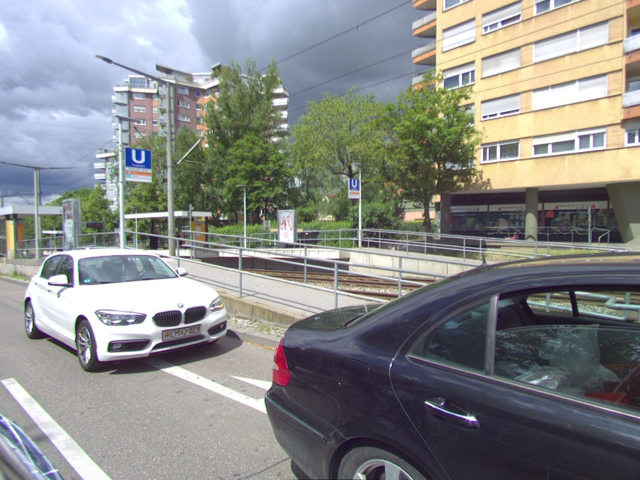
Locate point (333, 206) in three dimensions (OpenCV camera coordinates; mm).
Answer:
(1634, -3979, 48186)

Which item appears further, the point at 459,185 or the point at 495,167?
the point at 459,185

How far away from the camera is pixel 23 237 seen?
2212 centimetres

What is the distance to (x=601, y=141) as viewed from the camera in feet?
70.6

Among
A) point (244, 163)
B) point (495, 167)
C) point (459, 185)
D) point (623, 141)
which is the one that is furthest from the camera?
point (244, 163)

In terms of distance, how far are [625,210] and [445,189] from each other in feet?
32.0

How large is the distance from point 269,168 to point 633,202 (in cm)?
3830

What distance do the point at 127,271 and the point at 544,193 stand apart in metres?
27.8

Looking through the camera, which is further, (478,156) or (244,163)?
(244,163)

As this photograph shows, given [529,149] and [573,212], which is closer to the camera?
[529,149]

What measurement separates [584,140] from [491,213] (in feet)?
27.9

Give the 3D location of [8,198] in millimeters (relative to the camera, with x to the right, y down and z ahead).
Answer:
(-48646, -6280, 64096)

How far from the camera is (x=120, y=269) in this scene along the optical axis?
688 centimetres

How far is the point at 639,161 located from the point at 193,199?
5349cm

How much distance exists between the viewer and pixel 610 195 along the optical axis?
22465mm

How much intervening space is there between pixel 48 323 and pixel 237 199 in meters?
45.6

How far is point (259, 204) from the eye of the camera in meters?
49.8

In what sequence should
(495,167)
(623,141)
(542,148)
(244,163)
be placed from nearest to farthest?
(623,141), (542,148), (495,167), (244,163)

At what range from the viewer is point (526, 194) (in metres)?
27.8

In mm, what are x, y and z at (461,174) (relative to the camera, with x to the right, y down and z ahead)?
(8829, -3984, 24650)

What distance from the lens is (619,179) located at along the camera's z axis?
20.7m

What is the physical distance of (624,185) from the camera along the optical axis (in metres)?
21.6

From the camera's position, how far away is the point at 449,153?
23262mm
